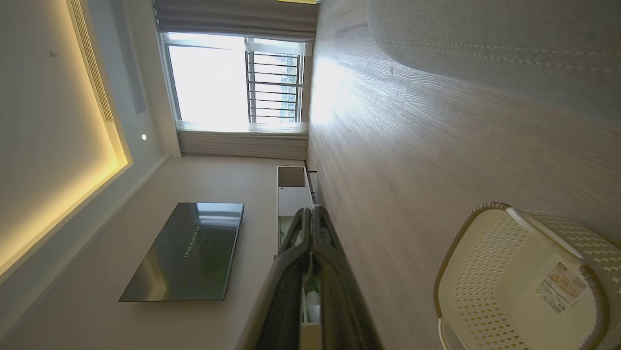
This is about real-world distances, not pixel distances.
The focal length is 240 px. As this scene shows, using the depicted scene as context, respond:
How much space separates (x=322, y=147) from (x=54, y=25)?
8.818 feet

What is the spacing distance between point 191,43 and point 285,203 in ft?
8.139

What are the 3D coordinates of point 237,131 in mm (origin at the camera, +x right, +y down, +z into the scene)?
(-1037, -632, 3476)

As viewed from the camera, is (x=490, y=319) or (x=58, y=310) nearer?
(x=490, y=319)

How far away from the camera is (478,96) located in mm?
569

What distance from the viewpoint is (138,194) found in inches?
107.71

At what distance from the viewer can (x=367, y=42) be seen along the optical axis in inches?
49.53

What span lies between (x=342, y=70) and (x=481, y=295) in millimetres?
1633

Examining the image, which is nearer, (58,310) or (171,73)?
(58,310)

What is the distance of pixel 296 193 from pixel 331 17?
1.600 meters

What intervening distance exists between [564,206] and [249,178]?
3009 millimetres

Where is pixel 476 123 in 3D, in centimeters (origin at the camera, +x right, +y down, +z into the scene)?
(40.1, -12.5, 57.4)

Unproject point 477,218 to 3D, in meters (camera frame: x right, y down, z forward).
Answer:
(0.273, 0.070, 0.390)

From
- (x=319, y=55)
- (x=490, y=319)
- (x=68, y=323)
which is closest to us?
(x=490, y=319)

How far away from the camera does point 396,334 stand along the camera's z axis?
0.982m

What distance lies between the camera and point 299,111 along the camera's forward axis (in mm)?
3573

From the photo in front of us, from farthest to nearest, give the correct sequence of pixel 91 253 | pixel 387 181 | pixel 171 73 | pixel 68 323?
1. pixel 171 73
2. pixel 91 253
3. pixel 68 323
4. pixel 387 181

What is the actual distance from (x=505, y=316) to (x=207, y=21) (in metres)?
3.628

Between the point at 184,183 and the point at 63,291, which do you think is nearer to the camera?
the point at 63,291

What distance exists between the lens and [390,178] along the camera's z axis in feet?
3.382

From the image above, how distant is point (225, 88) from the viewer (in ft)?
11.066

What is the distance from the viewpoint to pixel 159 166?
10.769 ft

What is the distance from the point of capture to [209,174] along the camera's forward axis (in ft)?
10.395
